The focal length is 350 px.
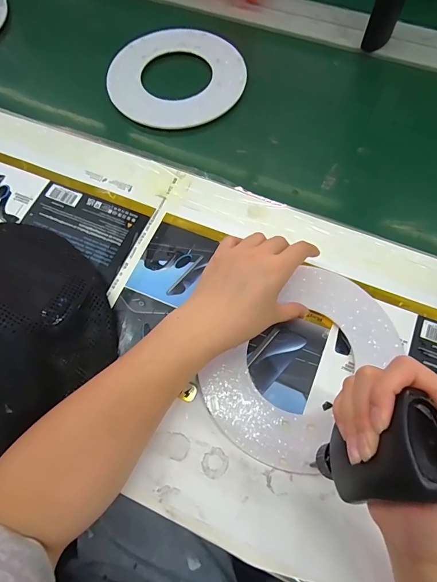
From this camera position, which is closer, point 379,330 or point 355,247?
point 379,330

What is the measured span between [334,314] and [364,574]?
8.61 inches

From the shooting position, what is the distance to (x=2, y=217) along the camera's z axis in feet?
1.364

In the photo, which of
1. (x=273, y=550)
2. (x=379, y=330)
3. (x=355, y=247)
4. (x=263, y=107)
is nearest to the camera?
(x=273, y=550)

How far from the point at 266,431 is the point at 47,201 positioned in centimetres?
36.2

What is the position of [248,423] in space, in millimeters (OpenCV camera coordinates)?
(27, 120, 320)

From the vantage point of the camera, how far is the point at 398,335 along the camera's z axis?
13.89 inches

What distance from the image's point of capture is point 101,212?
42.0 centimetres

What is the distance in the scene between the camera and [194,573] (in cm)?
39.7

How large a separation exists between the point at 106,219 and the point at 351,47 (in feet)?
1.502

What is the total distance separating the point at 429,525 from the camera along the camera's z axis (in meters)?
0.182

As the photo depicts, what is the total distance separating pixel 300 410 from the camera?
332 mm

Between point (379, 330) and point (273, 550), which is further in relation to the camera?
point (379, 330)

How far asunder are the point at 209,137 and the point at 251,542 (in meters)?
0.451

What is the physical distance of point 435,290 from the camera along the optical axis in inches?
14.84

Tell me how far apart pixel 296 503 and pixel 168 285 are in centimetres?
23.8

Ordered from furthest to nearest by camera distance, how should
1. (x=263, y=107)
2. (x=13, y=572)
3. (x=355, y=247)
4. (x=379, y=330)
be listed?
(x=263, y=107)
(x=355, y=247)
(x=379, y=330)
(x=13, y=572)

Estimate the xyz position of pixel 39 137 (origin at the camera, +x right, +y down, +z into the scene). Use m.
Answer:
(-0.238, -0.204, 0.470)

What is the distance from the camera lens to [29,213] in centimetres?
42.1

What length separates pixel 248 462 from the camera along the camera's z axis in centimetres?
31.8

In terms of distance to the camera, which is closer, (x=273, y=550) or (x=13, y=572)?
(x=13, y=572)

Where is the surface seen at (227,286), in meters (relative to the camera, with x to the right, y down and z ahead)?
(0.008, -0.004, 0.296)

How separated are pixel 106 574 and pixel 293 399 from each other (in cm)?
30.1
